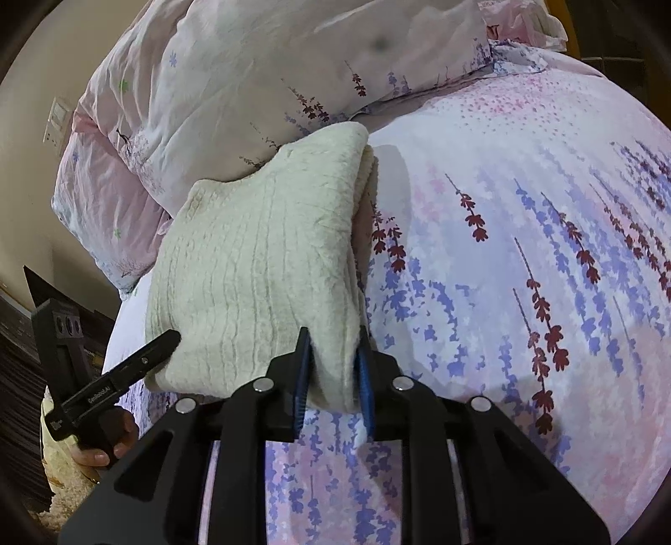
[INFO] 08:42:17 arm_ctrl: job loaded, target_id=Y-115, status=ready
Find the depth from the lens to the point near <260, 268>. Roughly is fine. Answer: about 6 inches
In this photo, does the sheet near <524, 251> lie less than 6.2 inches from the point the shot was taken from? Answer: yes
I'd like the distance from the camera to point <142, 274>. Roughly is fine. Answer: about 20 inches
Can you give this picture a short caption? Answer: Grippers handling folded fabric on a bed
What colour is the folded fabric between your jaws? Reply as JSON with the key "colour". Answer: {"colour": "cream"}
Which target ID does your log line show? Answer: The target ID in the log line is Y-115.
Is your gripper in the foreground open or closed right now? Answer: It is partly closed, with fabric between its two fingers.
